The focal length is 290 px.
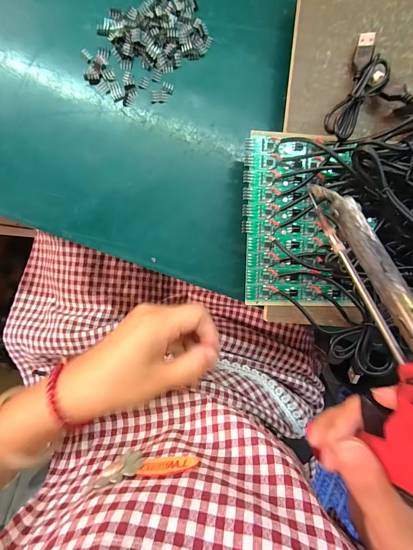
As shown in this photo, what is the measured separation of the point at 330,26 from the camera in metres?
0.242

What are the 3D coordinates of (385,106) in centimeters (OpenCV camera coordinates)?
(15.3, -14.4, 25.2)

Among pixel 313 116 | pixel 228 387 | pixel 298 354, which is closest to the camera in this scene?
pixel 313 116

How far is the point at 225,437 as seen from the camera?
22.5 cm

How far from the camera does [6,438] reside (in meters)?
0.210

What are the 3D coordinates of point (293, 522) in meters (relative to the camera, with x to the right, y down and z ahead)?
(0.050, 0.141, 0.167)

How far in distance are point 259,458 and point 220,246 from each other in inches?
6.75

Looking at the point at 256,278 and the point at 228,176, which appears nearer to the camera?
the point at 256,278

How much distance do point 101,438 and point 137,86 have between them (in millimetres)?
309

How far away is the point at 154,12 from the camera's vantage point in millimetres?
253

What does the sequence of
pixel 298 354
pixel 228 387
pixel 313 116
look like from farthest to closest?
pixel 298 354 > pixel 228 387 > pixel 313 116

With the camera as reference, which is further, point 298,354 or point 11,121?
point 298,354

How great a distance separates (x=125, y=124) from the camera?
0.847 ft

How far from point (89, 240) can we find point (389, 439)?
254mm

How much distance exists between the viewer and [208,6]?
264 mm

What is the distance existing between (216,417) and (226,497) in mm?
66

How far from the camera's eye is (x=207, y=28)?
262 millimetres

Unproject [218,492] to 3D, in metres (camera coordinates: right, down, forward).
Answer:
(0.007, 0.130, 0.176)

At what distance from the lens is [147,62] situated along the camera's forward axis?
25.8 cm

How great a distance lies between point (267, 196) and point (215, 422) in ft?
0.619

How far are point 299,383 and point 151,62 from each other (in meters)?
0.393

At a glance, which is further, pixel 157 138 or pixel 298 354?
pixel 298 354

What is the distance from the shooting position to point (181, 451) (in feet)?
0.694
